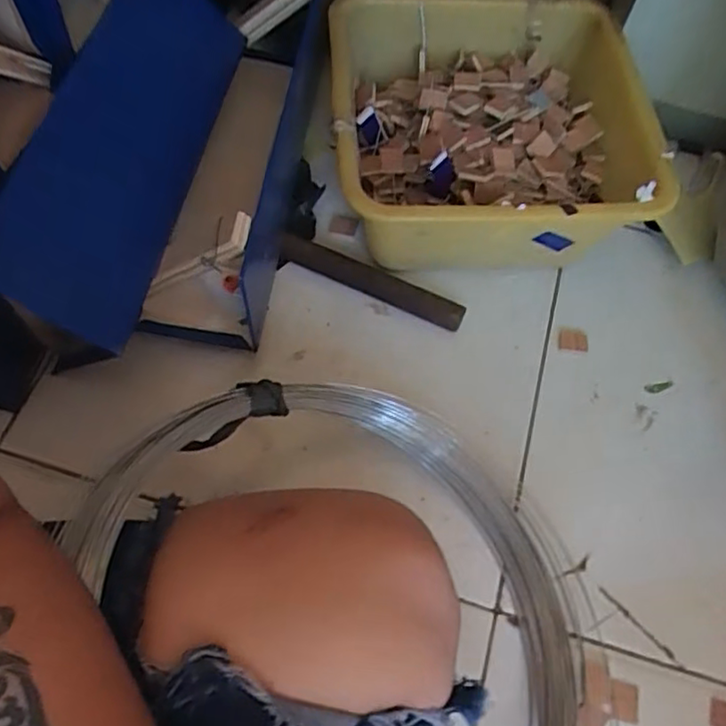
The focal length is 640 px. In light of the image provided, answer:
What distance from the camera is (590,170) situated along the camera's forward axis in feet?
1.859

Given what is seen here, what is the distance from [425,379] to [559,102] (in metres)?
0.301

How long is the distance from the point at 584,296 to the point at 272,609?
410 mm

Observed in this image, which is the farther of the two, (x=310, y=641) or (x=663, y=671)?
(x=663, y=671)

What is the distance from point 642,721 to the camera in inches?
17.24

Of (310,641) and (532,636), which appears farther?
(532,636)

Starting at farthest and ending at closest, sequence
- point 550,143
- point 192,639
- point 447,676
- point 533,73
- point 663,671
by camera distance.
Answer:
point 533,73 > point 550,143 > point 663,671 > point 447,676 > point 192,639

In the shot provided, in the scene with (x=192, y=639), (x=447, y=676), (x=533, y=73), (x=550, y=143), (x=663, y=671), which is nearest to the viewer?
(x=192, y=639)

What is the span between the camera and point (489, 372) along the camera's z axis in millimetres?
557

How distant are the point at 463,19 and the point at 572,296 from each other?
0.303m

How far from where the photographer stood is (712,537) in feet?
1.650

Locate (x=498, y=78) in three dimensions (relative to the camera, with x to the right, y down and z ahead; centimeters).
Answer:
(12.8, -26.8, 60.1)

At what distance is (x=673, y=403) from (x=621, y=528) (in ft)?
0.421

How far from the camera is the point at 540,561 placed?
1.587 ft

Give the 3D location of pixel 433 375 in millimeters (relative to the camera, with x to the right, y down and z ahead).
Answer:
(62, 11, 558)

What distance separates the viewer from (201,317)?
53.3 centimetres

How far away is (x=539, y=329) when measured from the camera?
0.573m

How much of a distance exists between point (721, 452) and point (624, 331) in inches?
5.08

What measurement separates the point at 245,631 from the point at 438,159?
15.48 inches

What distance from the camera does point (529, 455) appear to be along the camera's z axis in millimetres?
531

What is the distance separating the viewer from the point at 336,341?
22.23 inches

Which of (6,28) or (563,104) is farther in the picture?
(563,104)

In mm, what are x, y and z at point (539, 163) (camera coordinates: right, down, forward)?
(154, -174, 553)
